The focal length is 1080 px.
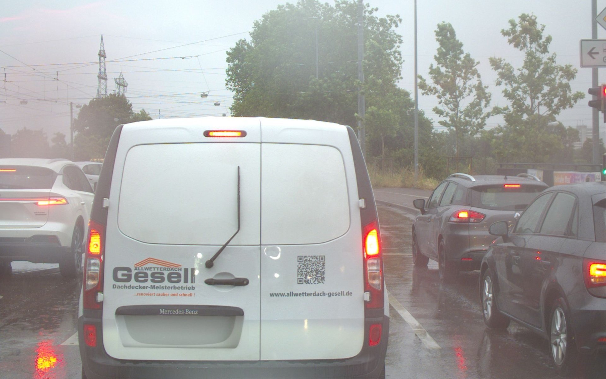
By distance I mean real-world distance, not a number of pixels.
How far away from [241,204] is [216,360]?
2.73 ft

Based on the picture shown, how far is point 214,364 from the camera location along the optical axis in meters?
5.73

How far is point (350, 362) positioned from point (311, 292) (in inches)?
16.9

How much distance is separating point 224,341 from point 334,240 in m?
0.79

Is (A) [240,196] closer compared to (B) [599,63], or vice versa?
(A) [240,196]

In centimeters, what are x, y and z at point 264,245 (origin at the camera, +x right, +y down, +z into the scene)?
(-20, 32, 578)

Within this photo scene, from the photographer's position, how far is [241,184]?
5779 mm

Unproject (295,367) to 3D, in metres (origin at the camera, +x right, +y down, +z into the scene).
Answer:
(-0.03, 0.97, 5.78)

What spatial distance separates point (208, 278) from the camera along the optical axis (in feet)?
18.9

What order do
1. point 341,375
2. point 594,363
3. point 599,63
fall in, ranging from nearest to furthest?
point 341,375
point 594,363
point 599,63

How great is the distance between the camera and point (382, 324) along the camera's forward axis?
578cm

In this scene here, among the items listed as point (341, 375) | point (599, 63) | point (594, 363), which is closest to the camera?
point (341, 375)

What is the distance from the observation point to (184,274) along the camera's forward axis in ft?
18.9

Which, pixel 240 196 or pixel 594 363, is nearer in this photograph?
pixel 240 196

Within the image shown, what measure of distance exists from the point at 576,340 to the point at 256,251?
3.05 meters

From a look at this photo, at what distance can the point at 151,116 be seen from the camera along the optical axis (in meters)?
5.76

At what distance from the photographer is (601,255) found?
735 centimetres

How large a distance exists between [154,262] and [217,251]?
342mm

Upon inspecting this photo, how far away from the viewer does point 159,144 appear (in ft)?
19.3

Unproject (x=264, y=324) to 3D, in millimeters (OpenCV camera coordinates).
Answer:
(-195, 733, 5759)

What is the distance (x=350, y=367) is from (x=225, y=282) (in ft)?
2.66

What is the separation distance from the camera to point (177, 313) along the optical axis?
18.9 feet
